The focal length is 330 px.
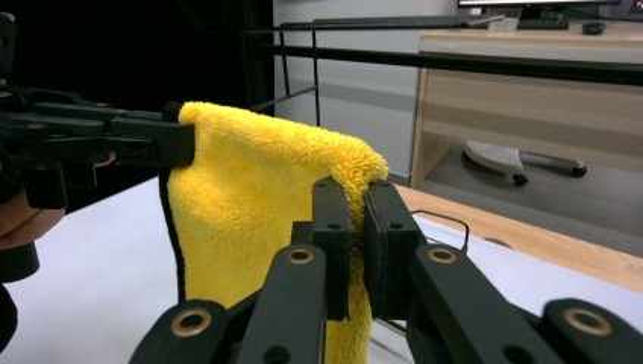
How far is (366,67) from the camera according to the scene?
4.984 ft

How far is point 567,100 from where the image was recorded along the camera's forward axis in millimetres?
1172

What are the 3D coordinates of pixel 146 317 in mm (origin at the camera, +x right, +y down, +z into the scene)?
(-184, 143, 344)

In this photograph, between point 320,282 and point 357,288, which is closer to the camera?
point 320,282

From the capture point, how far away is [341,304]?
0.258 feet

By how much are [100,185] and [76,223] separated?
1160mm

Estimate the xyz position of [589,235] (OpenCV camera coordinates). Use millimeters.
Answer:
(1103, 223, 1344)

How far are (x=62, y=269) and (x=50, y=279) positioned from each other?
1.8 centimetres

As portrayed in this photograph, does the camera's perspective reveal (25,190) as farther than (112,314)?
No

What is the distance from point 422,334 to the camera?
0.069m

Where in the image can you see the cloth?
(250, 205)

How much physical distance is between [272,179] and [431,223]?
14.65 inches

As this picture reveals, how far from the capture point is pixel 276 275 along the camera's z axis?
63mm

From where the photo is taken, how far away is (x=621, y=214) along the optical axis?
4.764 feet

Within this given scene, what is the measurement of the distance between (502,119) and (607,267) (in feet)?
3.502

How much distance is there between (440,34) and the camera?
4.324 feet

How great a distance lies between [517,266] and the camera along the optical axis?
386 millimetres

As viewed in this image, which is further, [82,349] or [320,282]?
[82,349]
